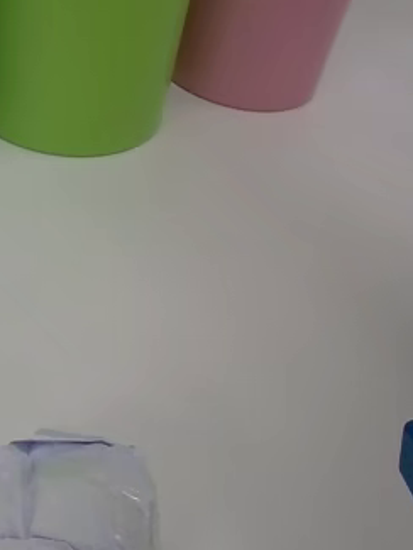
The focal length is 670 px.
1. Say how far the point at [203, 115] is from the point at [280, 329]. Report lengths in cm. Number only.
23.2
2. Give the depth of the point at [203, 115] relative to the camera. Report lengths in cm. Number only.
53.6
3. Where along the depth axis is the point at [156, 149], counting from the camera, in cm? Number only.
48.7
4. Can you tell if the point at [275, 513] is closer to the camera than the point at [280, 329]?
Yes.
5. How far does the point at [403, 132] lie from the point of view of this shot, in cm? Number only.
58.3
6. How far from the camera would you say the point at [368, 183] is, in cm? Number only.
51.0
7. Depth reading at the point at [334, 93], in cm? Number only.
61.3
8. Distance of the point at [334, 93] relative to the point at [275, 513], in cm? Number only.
43.0
